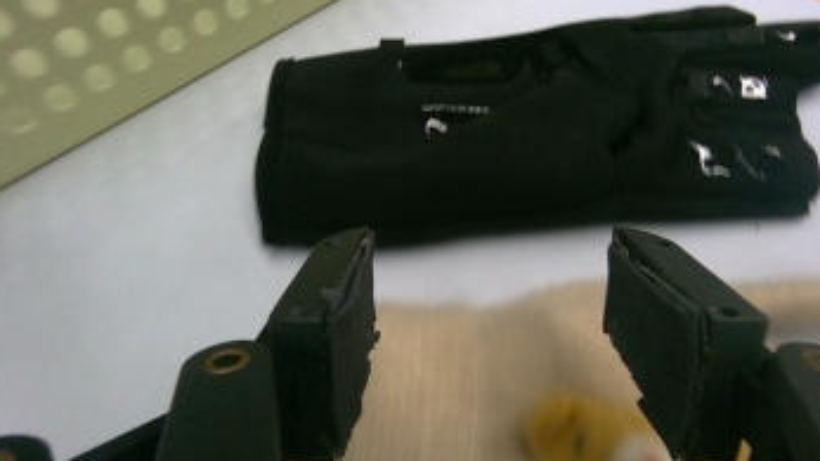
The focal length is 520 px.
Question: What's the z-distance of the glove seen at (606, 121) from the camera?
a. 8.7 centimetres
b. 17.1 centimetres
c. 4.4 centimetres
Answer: b.

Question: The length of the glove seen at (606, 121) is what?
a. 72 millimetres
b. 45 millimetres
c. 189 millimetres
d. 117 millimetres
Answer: c.

